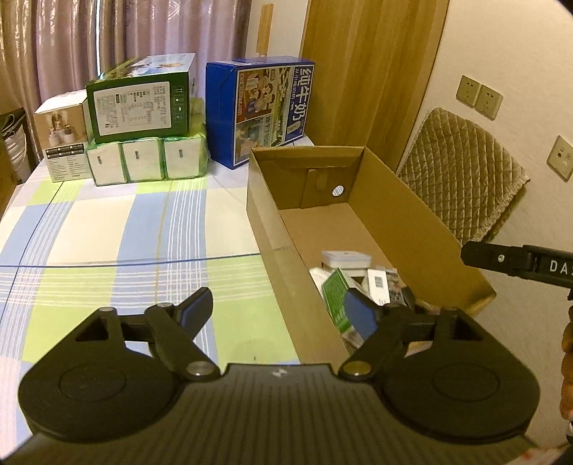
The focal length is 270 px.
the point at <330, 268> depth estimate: 36 centimetres
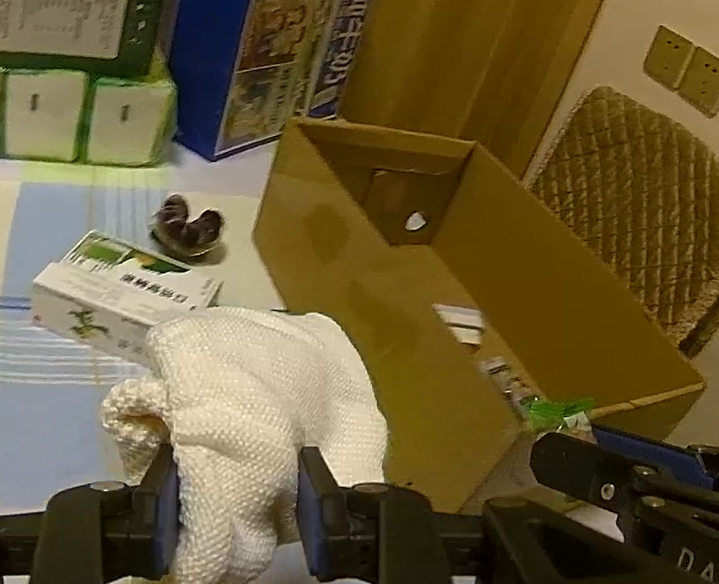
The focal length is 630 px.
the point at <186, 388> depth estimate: 14 centimetres
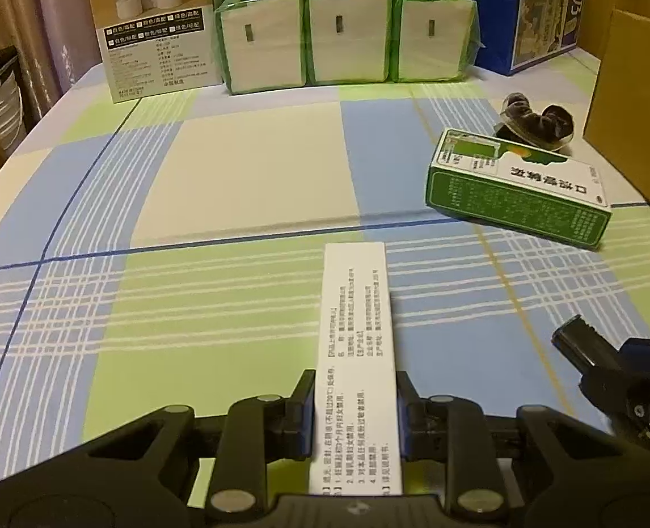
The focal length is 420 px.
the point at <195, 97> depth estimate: 40 centimetres
